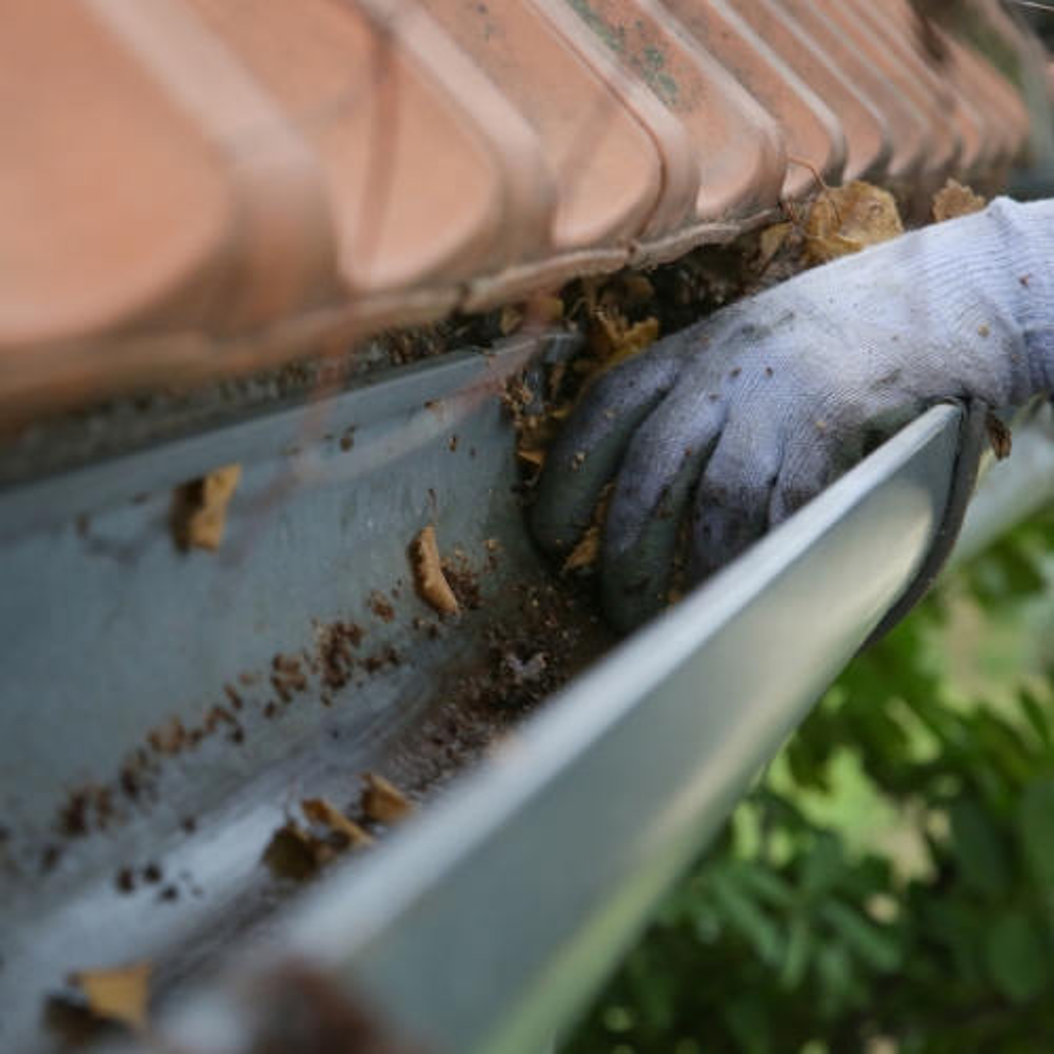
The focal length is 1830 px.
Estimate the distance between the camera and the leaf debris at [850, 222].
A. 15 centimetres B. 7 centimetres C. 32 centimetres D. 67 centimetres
D. 67 centimetres

